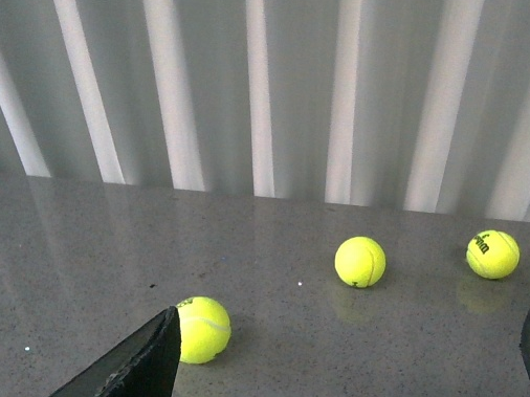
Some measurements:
**How wide is the ball @ (359, 255) where the fingers would close on it?**
~6.3 centimetres

**Quick one: depth of the ball @ (359, 255)?**
~52.8 centimetres

